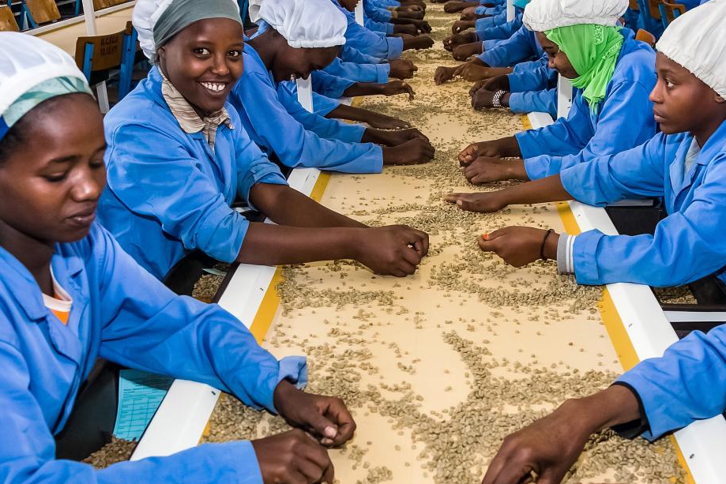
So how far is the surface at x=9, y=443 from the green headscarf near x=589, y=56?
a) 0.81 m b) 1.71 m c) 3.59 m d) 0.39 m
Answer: b
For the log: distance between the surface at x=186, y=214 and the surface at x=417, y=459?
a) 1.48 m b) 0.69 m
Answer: b
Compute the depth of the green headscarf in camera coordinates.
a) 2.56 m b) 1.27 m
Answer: a
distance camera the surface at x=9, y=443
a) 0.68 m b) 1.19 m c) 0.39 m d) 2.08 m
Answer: b
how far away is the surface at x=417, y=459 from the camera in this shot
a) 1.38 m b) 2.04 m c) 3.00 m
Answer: a
